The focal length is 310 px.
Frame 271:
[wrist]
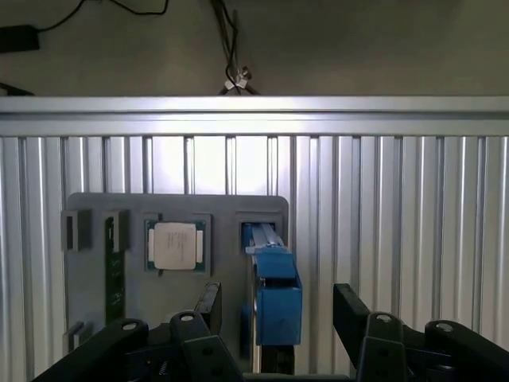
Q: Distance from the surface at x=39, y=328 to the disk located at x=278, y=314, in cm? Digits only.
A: 28.1
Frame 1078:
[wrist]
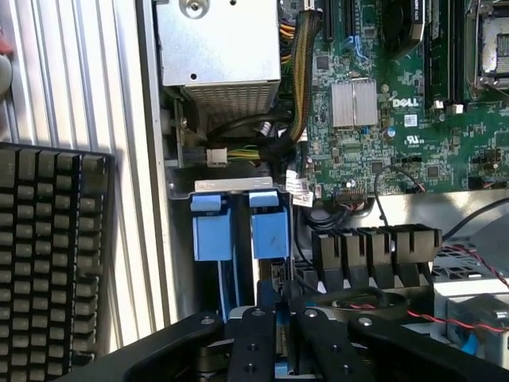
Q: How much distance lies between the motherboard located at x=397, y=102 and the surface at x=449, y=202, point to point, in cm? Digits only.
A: 12.3
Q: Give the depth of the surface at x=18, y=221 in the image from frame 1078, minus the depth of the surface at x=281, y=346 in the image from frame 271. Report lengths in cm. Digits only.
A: 16.4
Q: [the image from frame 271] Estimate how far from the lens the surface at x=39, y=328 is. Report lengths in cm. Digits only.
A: 29.8
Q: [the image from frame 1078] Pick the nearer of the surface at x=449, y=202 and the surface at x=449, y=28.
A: surface at x=449, y=28
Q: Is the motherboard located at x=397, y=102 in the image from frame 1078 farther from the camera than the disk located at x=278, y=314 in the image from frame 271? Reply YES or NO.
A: YES
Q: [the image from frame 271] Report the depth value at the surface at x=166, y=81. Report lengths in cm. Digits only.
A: 108.6
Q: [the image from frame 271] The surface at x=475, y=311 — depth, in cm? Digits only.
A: 29.9
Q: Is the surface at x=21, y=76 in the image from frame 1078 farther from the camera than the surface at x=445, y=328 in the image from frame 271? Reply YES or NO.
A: YES
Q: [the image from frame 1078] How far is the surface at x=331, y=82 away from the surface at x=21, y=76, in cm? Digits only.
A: 32.3
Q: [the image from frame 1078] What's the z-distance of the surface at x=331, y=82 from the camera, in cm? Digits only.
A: 30.9
